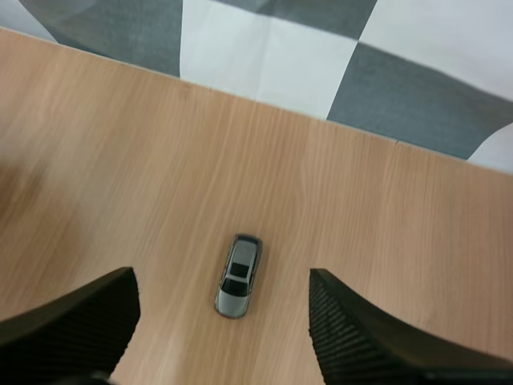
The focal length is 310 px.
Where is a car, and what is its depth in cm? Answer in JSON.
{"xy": [237, 280], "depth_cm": 24.2}
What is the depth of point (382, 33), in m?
0.25
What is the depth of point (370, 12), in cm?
23.9
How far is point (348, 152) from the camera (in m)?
0.32
